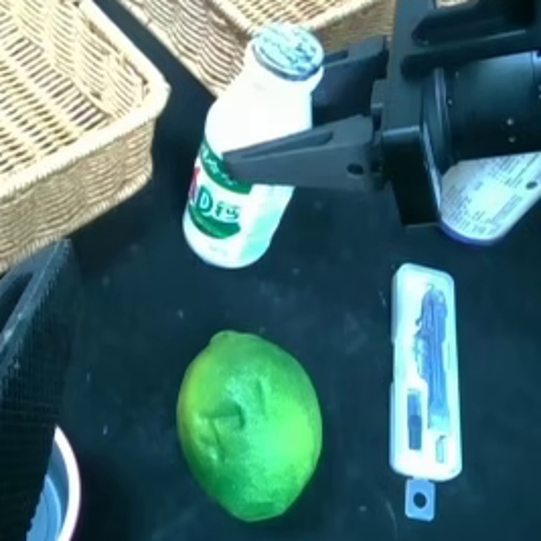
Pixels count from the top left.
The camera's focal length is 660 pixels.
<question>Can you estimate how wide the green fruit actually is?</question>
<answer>6.7 centimeters.</answer>
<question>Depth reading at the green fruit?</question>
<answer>27.9 centimeters.</answer>
